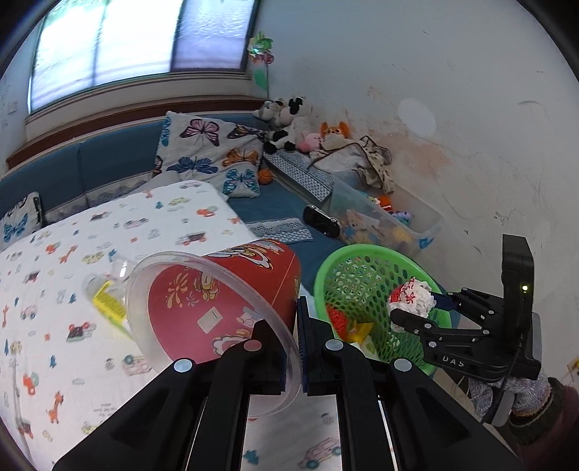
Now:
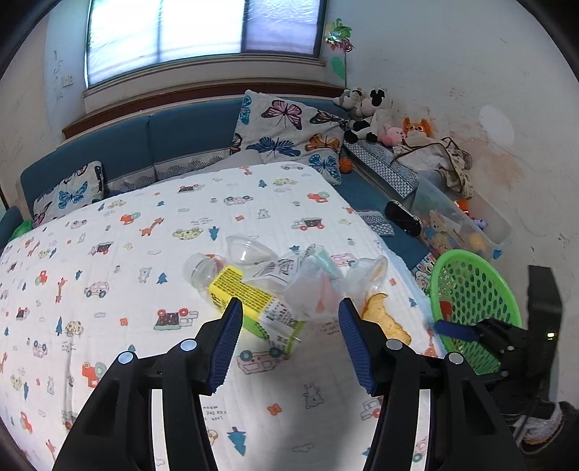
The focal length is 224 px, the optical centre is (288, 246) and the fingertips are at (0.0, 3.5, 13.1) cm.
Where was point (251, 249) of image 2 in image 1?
[127, 267]
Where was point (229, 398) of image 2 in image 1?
[118, 396]
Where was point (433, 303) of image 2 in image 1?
[317, 302]
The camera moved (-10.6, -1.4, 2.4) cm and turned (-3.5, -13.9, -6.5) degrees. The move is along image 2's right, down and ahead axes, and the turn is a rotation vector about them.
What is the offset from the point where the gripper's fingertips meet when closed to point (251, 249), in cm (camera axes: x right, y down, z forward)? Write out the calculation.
Match in image 1: (127, 267)
Lens distortion: too large to triangulate
Estimated depth ~ 25.6 cm
Right of the camera = (x - centre x) * depth / focal length = (251 - 288) * 25.6 / 224 = -4.2 cm
Down from the camera = (y - centre y) * depth / focal length = (249 - 246) * 25.6 / 224 = 0.3 cm
From the fingertips = (right, down, depth) - fingertips = (-4.2, 0.3, 25.6) - (0.0, 3.5, 13.1) = (-4.2, -3.2, 12.5) cm
Would the fingertips close on that exact spot? no
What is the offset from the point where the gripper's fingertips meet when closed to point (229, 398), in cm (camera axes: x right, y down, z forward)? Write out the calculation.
Match in image 1: (118, 396)
Lens distortion: too large to triangulate
Estimated depth ~ 17.9 cm
Right of the camera ~ -5.9 cm
Down from the camera ~ 15.1 cm
From the fingertips = (right, down, depth) - fingertips = (-5.9, 15.1, 17.9) - (0.0, 3.5, 13.1) = (-5.9, 11.6, 4.8) cm
Would the fingertips close on that exact spot? no
